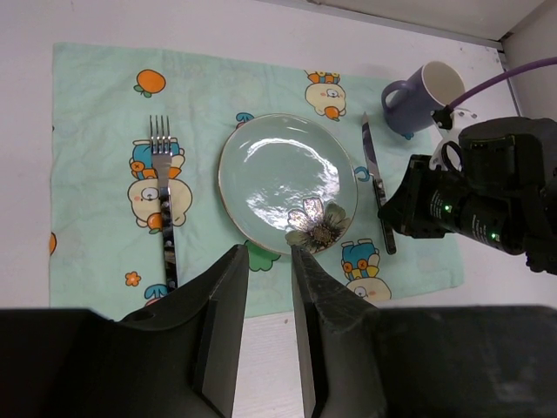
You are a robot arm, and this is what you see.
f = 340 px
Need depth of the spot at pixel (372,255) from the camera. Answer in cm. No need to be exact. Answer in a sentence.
The depth is 49 cm.
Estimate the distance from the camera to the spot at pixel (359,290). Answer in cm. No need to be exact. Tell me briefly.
Close to 47 cm.
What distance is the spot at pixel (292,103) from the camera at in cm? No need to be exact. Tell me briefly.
Maybe 51 cm.
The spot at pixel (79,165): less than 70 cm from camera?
yes
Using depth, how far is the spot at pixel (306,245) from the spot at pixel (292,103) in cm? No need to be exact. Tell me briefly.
Roughly 21 cm in a straight line.
